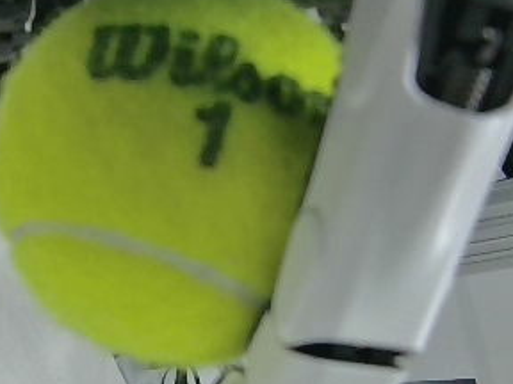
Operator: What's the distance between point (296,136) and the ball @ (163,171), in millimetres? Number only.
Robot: 16
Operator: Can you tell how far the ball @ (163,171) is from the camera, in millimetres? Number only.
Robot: 95
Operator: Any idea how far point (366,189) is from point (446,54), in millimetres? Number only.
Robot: 15
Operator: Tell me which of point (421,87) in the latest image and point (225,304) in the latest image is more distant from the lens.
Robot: point (225,304) in the latest image
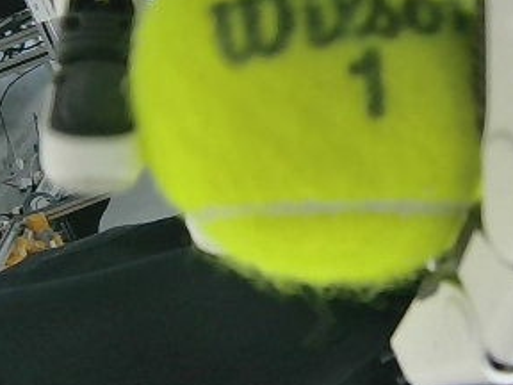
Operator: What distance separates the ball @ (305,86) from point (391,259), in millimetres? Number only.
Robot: 25
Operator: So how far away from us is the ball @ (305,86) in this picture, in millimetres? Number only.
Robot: 92
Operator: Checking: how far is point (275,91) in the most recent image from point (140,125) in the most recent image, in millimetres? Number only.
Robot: 26
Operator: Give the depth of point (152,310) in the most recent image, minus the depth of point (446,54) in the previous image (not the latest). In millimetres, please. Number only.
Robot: 714
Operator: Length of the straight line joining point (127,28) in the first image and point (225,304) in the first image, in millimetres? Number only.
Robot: 35
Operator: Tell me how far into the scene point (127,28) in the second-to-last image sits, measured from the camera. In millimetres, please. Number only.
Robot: 96
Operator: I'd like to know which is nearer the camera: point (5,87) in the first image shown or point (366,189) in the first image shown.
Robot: point (366,189) in the first image shown
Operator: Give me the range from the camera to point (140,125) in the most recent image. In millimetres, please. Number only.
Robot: 112
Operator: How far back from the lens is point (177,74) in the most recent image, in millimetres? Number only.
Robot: 98
